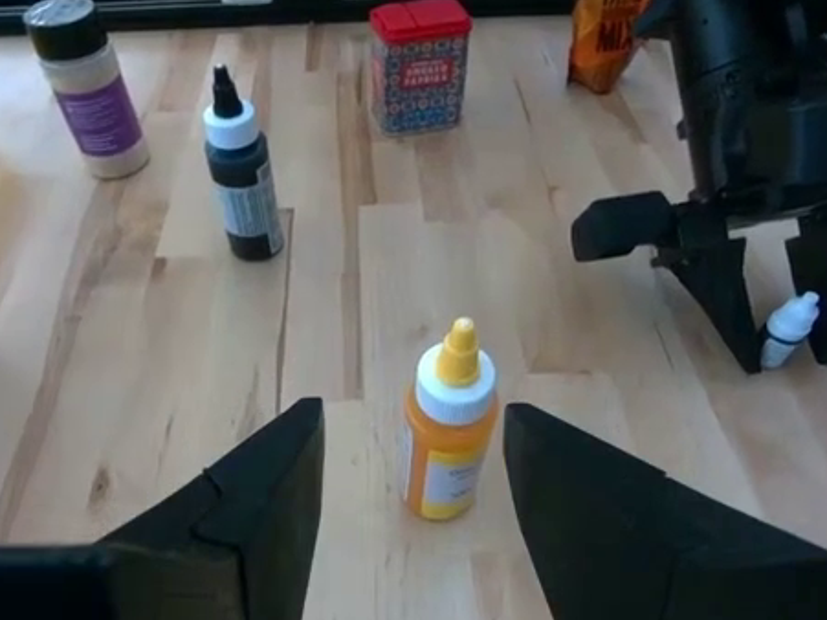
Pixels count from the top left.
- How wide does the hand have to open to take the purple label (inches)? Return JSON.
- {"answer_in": 1.6}
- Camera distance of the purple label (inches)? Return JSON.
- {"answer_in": 15.5}
